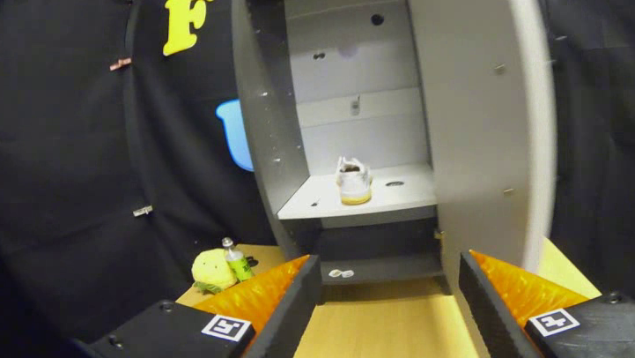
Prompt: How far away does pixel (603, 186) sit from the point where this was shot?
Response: Pixel (603, 186) sits about 67.2 centimeters away.

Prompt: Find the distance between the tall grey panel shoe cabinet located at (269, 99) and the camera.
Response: Somewhere near 63.1 centimeters.

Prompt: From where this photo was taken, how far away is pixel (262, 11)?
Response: Close to 57.8 centimeters.

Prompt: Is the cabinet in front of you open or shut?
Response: Open

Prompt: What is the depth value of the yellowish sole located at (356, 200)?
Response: 56.0 centimeters from the camera.

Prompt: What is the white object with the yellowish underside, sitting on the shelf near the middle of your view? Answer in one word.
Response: Shoe

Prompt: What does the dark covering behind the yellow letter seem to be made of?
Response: It seems to be made of black fabric.

